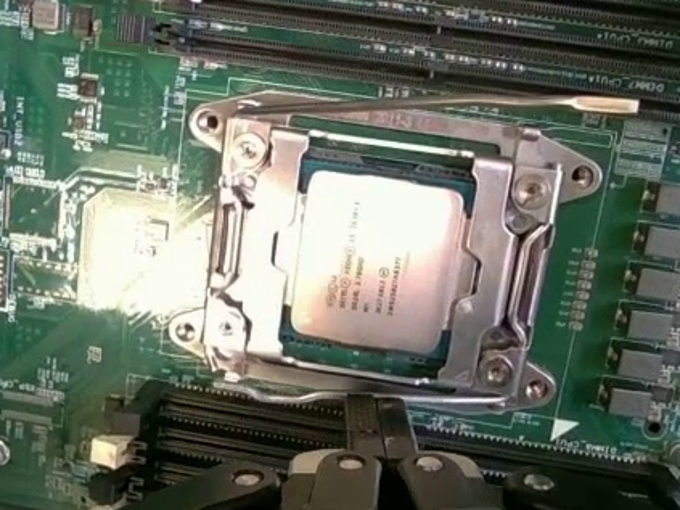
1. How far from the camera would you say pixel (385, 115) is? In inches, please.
6.1 inches
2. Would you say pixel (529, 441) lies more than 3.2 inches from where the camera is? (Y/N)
Y
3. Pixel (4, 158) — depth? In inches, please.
6.5 inches
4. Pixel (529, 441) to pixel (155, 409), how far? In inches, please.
3.9 inches
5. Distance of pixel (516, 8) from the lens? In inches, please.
5.8 inches
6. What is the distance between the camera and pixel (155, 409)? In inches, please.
6.6 inches
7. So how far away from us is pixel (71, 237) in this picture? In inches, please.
6.7 inches
